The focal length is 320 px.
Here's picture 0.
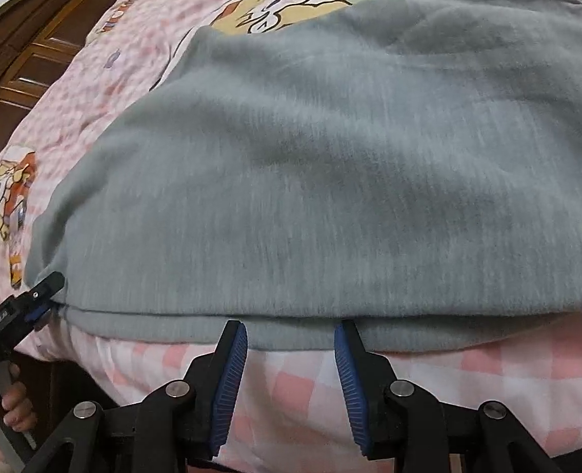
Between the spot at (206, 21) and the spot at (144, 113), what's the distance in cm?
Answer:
21.2 cm
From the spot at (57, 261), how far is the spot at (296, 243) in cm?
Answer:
28.1 cm
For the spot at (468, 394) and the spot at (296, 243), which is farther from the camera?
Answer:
the spot at (296, 243)
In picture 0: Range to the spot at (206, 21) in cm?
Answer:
33.2 cm
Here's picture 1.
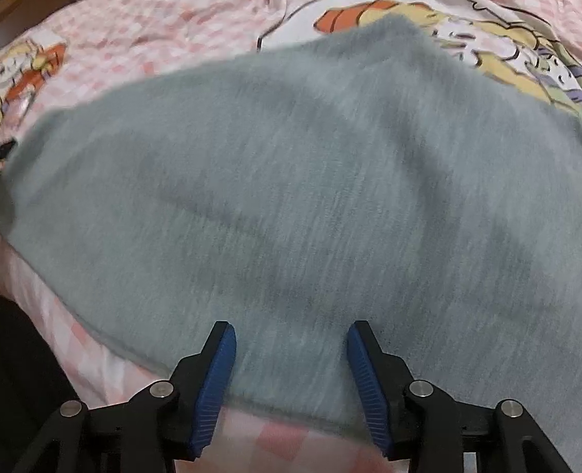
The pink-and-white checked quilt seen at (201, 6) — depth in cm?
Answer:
35.6 cm
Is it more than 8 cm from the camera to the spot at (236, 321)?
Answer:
yes
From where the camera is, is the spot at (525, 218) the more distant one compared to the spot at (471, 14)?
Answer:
no
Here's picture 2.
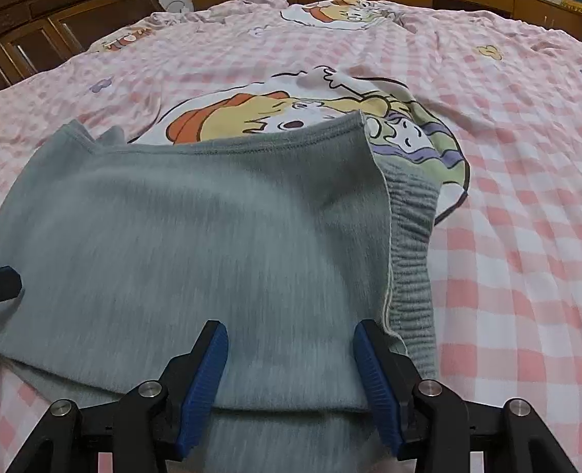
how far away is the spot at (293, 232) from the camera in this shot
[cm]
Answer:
14.5 cm
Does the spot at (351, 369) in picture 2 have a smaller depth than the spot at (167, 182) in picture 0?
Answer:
yes
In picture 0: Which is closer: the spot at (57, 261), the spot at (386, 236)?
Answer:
the spot at (386, 236)
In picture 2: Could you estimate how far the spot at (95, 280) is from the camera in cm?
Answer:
13.9 cm
